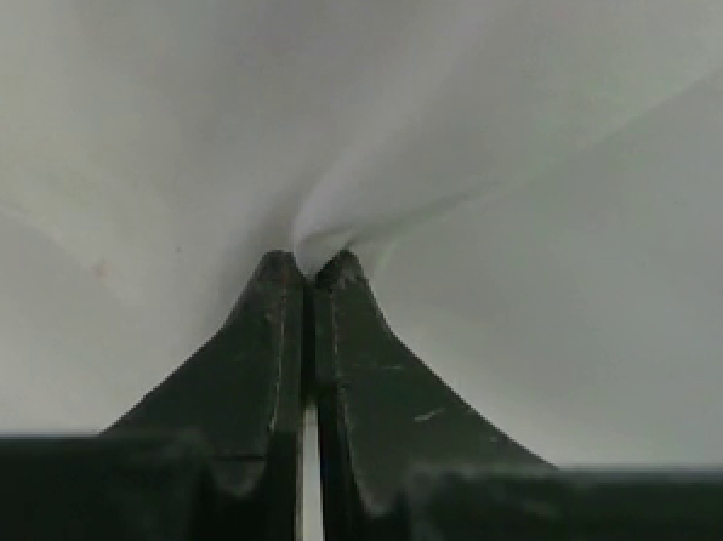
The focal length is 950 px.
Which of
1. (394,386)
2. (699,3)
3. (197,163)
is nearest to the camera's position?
(394,386)

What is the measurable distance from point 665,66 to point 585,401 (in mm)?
80

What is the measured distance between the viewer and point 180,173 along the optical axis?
0.175 meters

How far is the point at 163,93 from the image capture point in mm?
161

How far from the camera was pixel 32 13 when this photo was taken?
0.155 m

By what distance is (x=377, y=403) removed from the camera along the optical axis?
0.089m

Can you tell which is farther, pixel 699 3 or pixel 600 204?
pixel 600 204

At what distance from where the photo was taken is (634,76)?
12.9 centimetres

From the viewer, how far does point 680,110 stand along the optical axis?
0.433ft

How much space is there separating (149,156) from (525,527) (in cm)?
15.1

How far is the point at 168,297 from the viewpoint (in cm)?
20.5

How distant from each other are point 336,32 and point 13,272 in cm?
11.6

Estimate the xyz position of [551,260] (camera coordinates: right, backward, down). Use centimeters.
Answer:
(3.2, -16.2, -0.2)

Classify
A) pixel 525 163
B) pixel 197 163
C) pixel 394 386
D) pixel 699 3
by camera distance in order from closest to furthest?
pixel 394 386 → pixel 699 3 → pixel 525 163 → pixel 197 163

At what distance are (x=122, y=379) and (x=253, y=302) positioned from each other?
0.427ft

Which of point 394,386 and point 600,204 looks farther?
point 600,204

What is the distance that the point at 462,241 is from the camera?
0.165 meters

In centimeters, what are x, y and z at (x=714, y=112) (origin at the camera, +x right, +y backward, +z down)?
(4.8, -13.1, -2.2)

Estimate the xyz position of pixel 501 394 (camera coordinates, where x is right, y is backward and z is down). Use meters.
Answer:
(0.027, -0.195, 0.024)

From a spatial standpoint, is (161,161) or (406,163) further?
(161,161)

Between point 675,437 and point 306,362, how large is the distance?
10.9cm

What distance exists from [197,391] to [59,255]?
128 millimetres

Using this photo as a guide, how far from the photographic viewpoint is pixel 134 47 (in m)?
0.155
